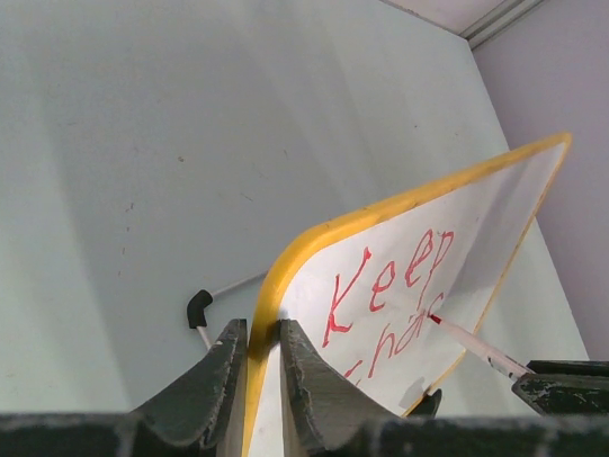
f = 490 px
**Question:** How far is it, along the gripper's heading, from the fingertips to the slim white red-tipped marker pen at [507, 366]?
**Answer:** 4.7 centimetres

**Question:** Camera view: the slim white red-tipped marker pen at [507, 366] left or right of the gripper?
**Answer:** right

